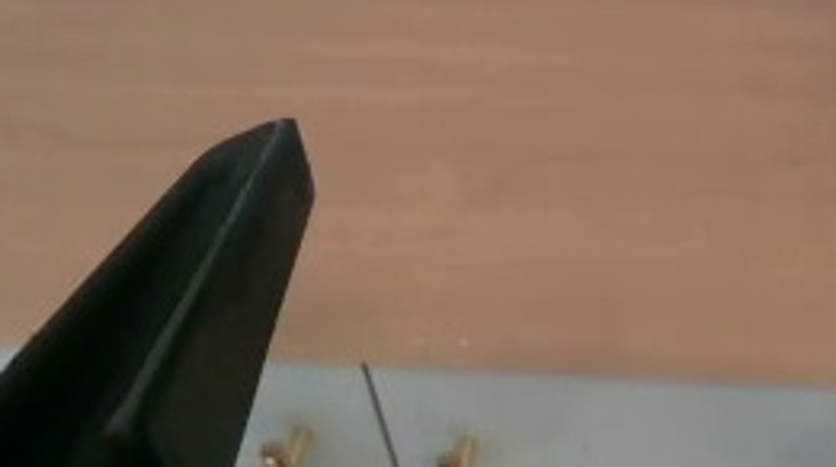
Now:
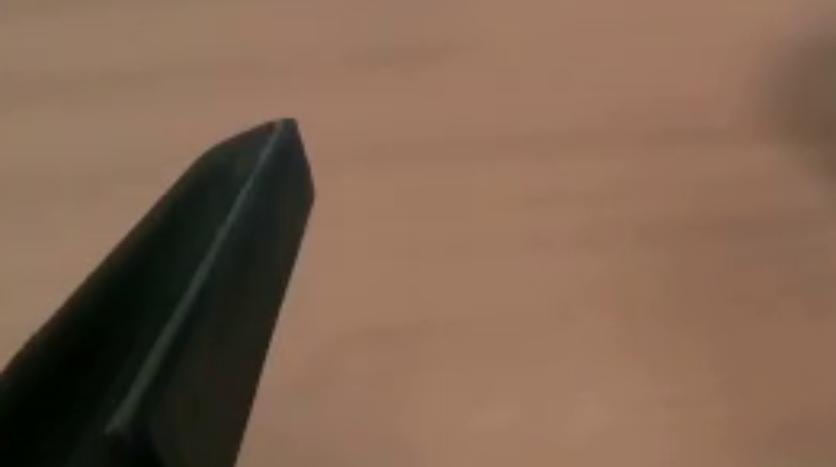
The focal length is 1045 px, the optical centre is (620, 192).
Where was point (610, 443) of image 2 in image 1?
[825, 298]
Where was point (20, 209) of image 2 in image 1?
[237, 4]
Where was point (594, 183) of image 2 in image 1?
[834, 39]
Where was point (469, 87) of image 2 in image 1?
out of view
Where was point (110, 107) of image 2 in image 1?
out of view
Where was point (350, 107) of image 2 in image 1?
out of view
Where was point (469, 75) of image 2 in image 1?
out of view
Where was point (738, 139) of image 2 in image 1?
out of view
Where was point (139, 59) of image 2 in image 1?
out of view
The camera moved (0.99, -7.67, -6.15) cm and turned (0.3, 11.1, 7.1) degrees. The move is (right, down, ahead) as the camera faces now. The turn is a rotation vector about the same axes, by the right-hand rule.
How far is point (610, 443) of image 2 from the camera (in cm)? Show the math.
Same point in image 1: (825, 298)
Lens distortion: small
Corrected for the turn = (825, 298) rotated by (-0.3, -11.1, -7.1) degrees = (632, 288)
Shift in y = 288 − 443 = -155 px
Pixels from centre = 288 − 192 = 96 px
Depth = (focal length × move down − pixels from centre × move ahead) / shift = (1045 × (-7.67) − 96 × (-6.15)) / (-155) = (-8015.15 − (-590.4)) / (-155) = -7424.75 / (-155) = 47.9 cm
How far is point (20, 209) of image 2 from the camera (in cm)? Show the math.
Same point in image 1: (237, 4)
Lens distortion: small
Corrected for the turn = (237, 4) rotated by (-0.3, -11.1, -7.1) degrees = (-36, 58)
Shift in y = 58 − 209 = -151 px
Pixels from centre = 58 − 192 = -134 px
Depth = (focal length × move down − pixels from centre × move ahead) / shift = (1045 × (-7.67) − (-134) × (-6.15)) / (-151) = (-8015.15 − 824.1) / (-151) = -8839.25 / (-151) = 58.5 cm
